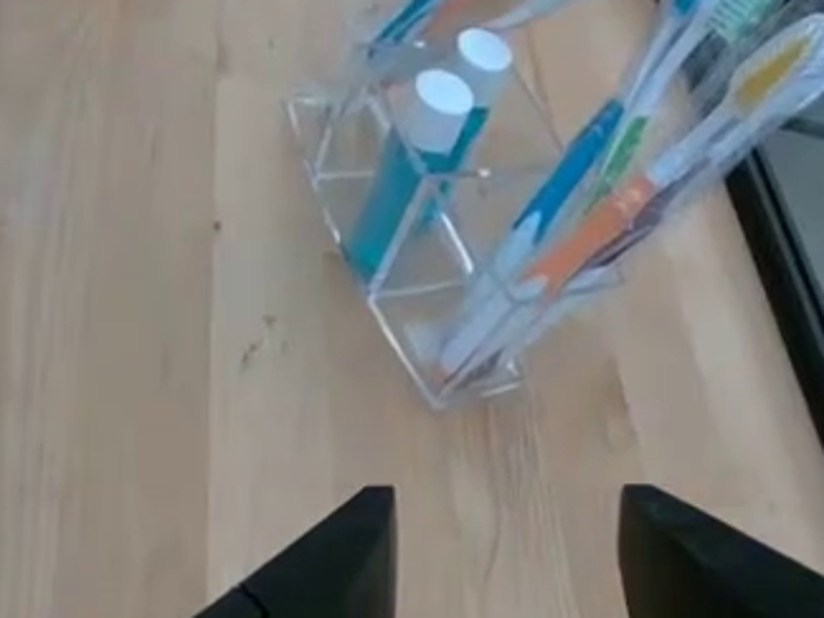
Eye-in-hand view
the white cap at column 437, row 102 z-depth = 29.0 cm
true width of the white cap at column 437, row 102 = 2.2 cm
